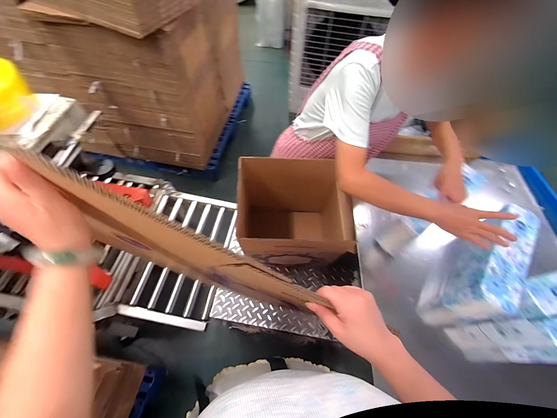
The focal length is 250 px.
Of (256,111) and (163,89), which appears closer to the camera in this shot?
(163,89)

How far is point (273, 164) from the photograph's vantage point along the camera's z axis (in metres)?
0.822

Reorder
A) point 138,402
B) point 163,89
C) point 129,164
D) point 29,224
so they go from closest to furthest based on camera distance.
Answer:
1. point 29,224
2. point 138,402
3. point 163,89
4. point 129,164

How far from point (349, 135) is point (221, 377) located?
0.613 metres

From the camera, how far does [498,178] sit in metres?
1.150

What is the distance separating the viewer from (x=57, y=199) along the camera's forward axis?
11.10 inches

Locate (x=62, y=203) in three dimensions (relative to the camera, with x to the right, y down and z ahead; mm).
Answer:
(-252, -6, 286)

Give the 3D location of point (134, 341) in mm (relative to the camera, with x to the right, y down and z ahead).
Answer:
(-809, 741, 1374)

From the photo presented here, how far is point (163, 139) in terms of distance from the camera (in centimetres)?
162.5

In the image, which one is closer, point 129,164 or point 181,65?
point 181,65

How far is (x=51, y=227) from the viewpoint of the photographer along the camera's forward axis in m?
0.283

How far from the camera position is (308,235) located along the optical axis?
43.82 inches

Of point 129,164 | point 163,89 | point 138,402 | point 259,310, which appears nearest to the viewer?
point 259,310

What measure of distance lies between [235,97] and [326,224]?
169.0cm

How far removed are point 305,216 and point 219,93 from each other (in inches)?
52.74

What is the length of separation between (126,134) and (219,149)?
63.0 centimetres

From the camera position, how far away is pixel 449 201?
0.724 meters

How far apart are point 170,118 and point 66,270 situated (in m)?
1.374

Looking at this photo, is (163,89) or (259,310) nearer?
(259,310)

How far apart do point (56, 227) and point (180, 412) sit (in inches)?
58.06

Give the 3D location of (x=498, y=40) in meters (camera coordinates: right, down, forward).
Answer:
(0.597, -0.457, 0.665)

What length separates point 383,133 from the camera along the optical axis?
79.2 centimetres

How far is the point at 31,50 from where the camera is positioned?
4.114 feet
